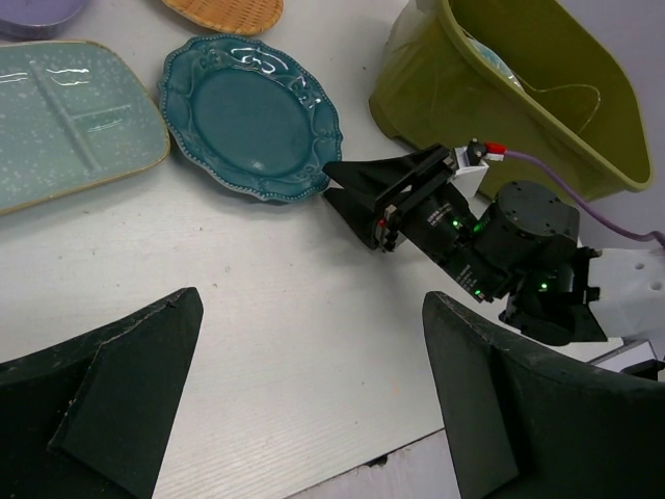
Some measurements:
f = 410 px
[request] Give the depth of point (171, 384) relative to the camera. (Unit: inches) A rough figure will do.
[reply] Approximately 5 inches.
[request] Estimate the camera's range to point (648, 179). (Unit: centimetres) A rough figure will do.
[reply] Somewhere near 52 centimetres.
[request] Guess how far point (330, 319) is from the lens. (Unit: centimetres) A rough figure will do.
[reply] The camera is 42 centimetres from point (330, 319).
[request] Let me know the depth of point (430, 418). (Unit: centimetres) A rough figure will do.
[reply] 43 centimetres from the camera.
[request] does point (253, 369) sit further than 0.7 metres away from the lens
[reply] No.
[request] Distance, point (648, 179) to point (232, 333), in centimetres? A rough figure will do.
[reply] Just about 55 centimetres.
